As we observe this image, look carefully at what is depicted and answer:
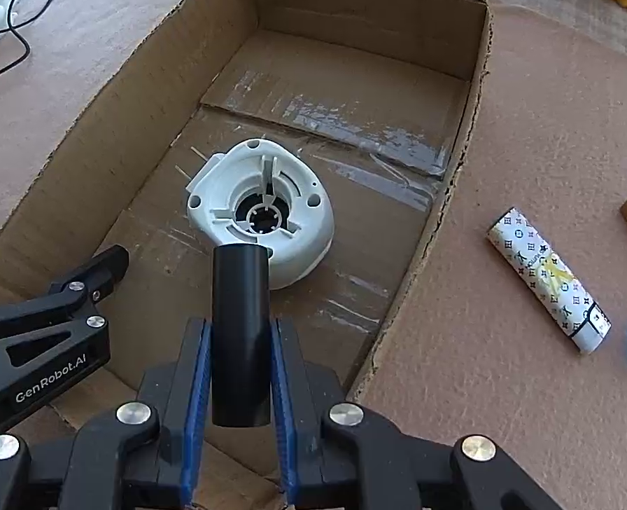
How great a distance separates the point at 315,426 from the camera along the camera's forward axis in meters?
0.08

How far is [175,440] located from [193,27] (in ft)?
0.77

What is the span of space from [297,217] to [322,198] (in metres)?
0.01

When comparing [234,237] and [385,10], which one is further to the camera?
[385,10]

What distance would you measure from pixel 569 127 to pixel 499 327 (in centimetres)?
13.6

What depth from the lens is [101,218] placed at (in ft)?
0.71

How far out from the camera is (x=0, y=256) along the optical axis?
0.539 ft

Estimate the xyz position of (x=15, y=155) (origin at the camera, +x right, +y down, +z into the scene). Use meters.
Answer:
(-0.225, -0.074, 0.266)

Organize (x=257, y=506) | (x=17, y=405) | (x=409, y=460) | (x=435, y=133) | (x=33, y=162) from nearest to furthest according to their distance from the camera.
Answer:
(x=409, y=460)
(x=17, y=405)
(x=257, y=506)
(x=435, y=133)
(x=33, y=162)

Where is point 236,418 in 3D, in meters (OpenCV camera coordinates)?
(-0.019, 0.044, 0.110)

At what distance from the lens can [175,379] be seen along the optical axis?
9.0cm

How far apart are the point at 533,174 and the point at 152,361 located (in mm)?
223

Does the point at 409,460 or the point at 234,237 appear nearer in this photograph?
the point at 409,460

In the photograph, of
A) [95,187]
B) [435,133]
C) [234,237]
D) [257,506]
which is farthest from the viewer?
[435,133]

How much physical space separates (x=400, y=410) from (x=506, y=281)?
0.08 metres

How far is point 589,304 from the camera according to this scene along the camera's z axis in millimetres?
179

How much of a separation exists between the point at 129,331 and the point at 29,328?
6.3 cm

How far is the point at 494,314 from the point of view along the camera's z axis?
193mm

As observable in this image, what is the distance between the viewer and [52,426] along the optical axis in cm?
18.7

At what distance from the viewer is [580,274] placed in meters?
0.20

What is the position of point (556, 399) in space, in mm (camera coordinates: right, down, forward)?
(117, 69, 174)

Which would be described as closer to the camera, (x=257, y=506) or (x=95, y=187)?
(x=257, y=506)

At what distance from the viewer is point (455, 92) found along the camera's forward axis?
0.24 metres
